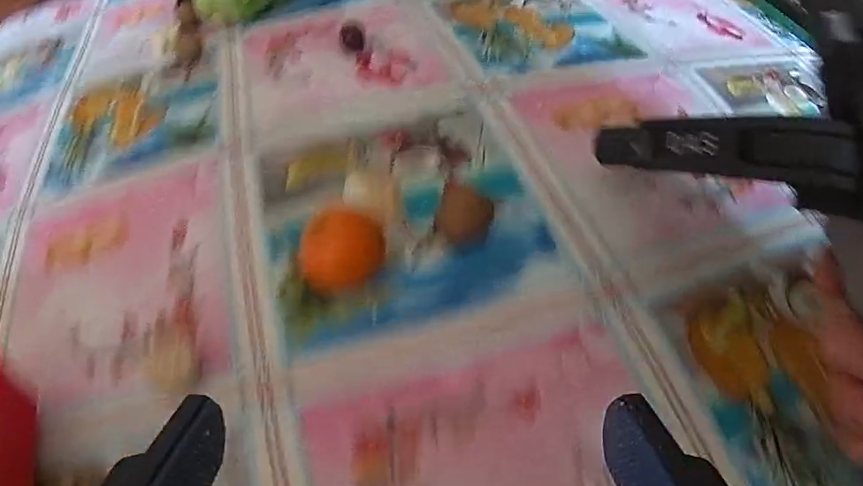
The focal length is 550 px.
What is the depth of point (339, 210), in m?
0.204
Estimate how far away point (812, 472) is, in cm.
14.9
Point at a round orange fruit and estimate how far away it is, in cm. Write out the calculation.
Position in the image: (340, 243)
Endpoints: (297, 263), (384, 234)
Size in pixels = sqrt((384 - 297)^2 + (263 - 234)^2) = 92 px
Actual size ≈ 3.5 cm
Depth = focal length * actual size / size in pixels = 550 * 3.5 / 92 = 20.9 cm
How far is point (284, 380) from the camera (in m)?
0.191
